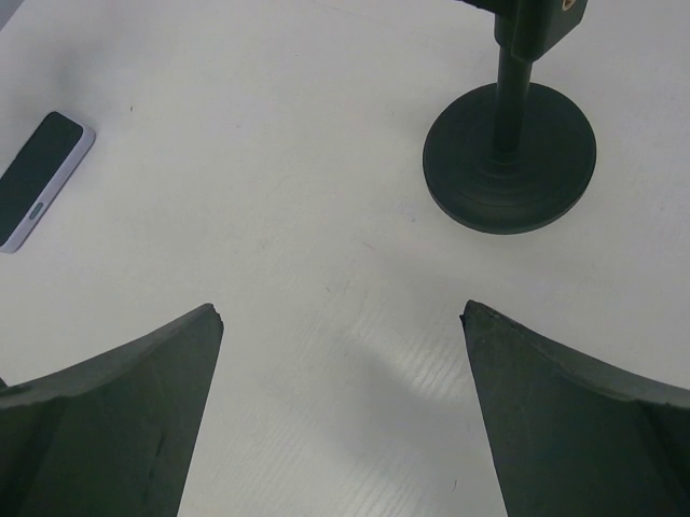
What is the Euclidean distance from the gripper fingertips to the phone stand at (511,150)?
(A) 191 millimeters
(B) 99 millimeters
A

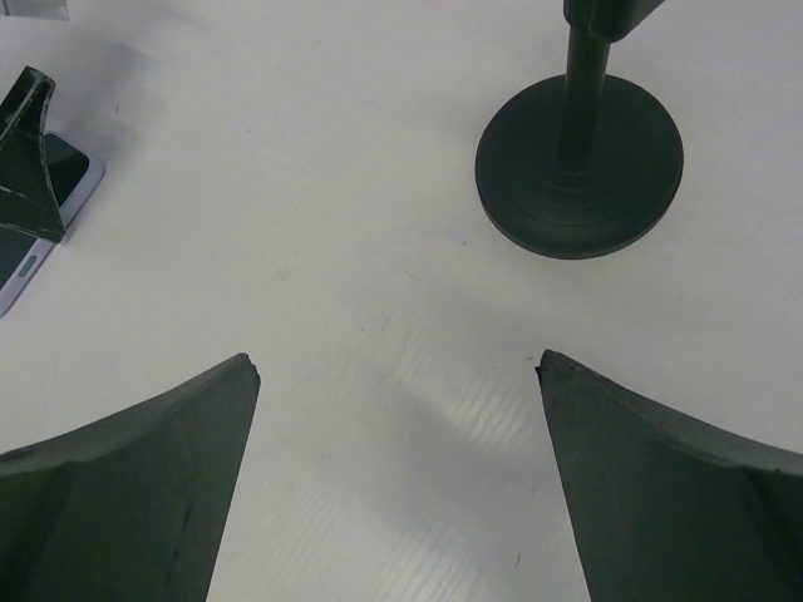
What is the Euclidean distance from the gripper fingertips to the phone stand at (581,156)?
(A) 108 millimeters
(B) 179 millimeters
B

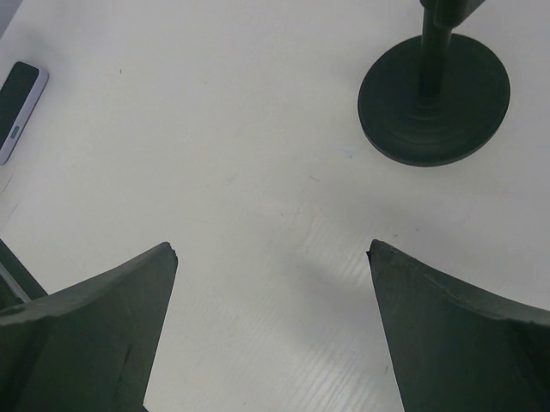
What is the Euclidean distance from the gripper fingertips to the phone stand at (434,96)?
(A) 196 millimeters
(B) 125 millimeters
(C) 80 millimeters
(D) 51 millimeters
A

